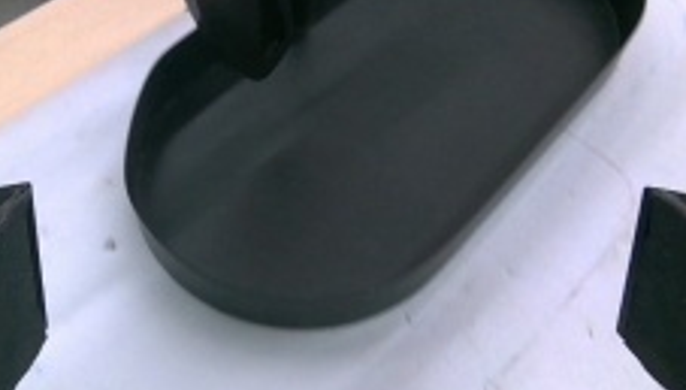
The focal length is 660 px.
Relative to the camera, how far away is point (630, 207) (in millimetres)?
305

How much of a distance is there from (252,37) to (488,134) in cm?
12.1

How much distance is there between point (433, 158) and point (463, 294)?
0.07 metres

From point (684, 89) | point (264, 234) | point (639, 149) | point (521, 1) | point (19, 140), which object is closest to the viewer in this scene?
point (264, 234)

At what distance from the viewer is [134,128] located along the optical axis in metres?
0.27

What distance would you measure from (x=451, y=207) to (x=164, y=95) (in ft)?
0.46

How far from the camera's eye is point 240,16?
0.27 m

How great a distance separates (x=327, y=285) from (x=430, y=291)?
0.137 ft

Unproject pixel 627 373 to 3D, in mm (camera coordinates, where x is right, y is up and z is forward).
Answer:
(106, -67, 262)

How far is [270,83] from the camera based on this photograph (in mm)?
326

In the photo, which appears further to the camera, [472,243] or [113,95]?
[113,95]

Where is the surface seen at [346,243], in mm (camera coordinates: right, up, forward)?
(1, -20, 281)

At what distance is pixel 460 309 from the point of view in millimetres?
270

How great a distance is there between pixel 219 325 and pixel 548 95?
19.8 cm

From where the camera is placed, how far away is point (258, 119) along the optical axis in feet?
1.03

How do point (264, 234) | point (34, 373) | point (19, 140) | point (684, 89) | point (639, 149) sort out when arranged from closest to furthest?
point (34, 373) → point (264, 234) → point (19, 140) → point (639, 149) → point (684, 89)

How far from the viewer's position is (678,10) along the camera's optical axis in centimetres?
38.2

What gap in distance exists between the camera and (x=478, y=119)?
1.068 ft

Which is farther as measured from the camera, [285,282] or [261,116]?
[261,116]

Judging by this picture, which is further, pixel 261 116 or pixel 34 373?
pixel 261 116

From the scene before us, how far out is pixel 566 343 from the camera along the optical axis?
26.7 cm

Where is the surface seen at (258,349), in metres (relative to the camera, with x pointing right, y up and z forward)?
(-0.033, -0.060, 0.254)

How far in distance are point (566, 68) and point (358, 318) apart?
0.590ft
